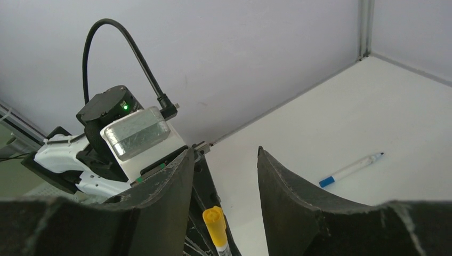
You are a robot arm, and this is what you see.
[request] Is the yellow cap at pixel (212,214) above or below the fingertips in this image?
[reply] below
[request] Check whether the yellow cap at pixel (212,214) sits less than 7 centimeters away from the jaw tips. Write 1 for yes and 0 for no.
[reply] 1
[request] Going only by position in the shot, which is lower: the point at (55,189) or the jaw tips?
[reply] the point at (55,189)
